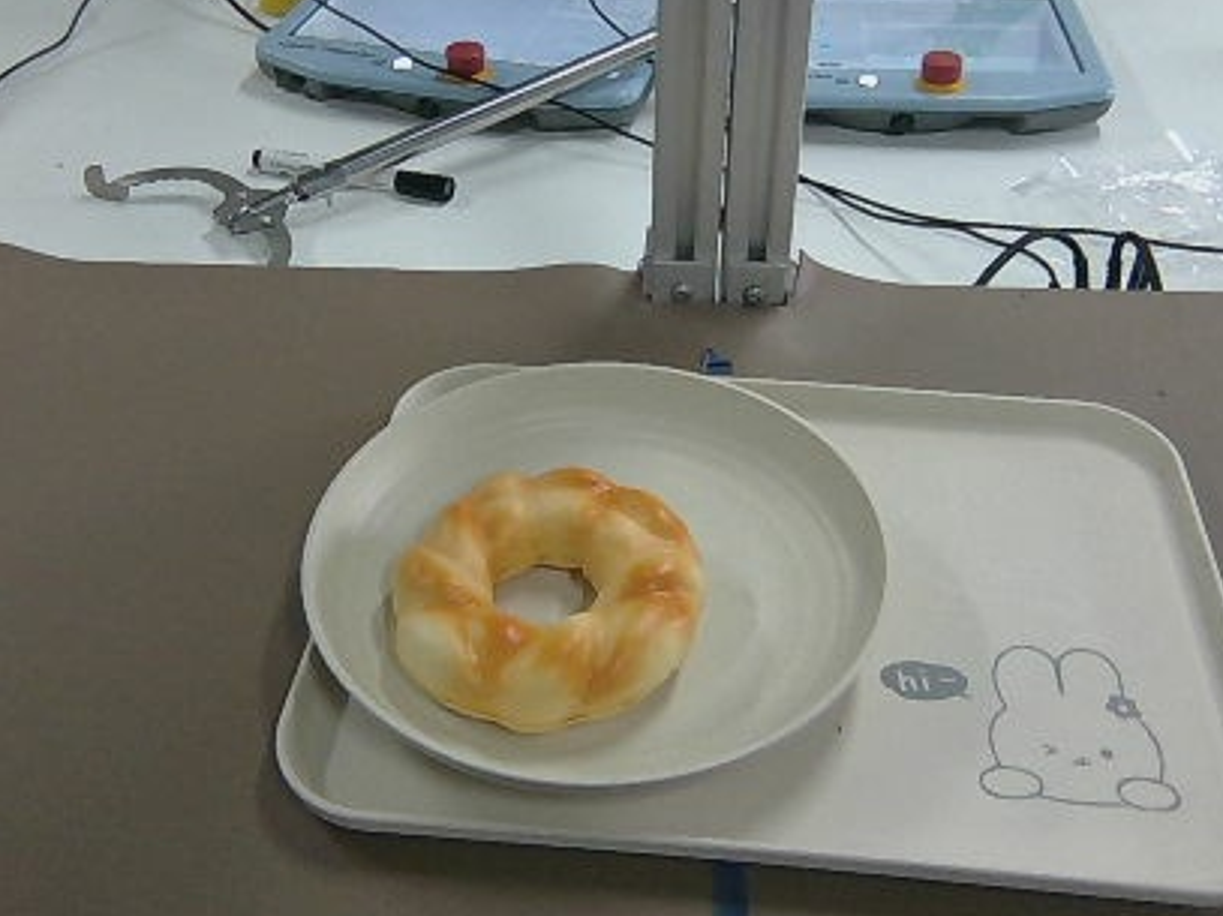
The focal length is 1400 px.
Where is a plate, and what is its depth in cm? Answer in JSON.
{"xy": [779, 515], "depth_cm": 51.5}
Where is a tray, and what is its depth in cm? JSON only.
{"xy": [1053, 725], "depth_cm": 45.0}
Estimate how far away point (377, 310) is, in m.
0.64
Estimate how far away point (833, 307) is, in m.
0.64
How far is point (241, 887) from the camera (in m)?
0.40
